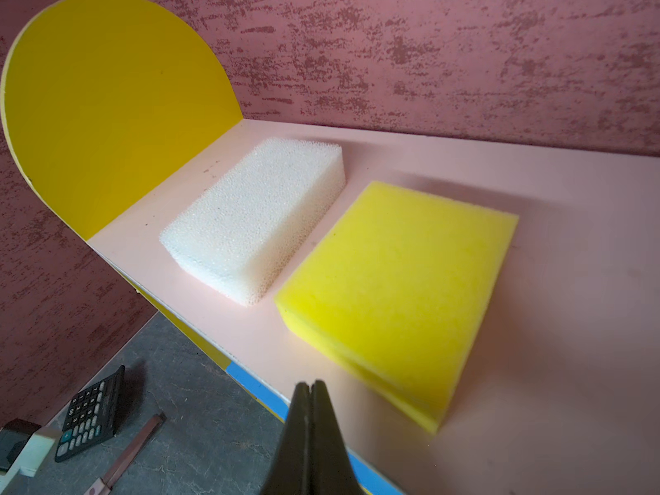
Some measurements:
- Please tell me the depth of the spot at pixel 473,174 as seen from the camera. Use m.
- 0.187 metres
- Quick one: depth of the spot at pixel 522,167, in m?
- 0.183 metres
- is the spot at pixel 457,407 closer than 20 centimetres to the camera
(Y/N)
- Y
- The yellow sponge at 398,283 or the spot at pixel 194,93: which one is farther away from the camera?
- the spot at pixel 194,93
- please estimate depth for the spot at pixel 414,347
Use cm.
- 9.9 centimetres
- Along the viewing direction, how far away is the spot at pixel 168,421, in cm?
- 51.2 centimetres
